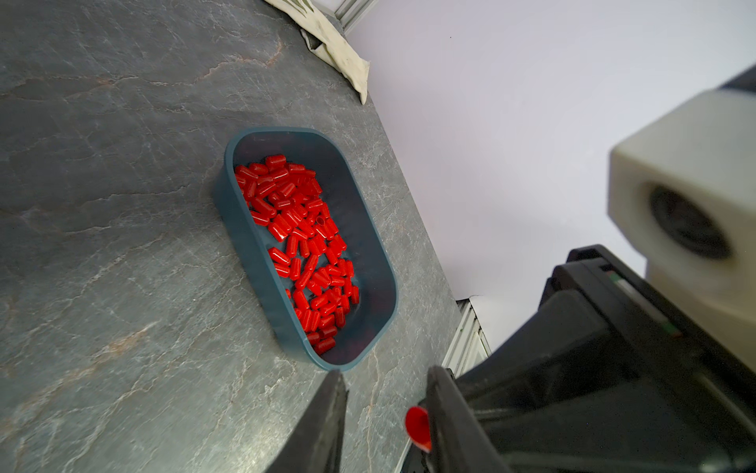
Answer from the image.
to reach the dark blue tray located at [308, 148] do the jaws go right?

No

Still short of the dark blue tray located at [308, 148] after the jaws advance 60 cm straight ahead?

No

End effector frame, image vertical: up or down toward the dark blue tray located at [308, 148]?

To point right at the dark blue tray located at [308, 148], the image-frame shift for the gripper is up.

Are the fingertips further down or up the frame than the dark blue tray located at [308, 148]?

The fingertips are further down in the frame.

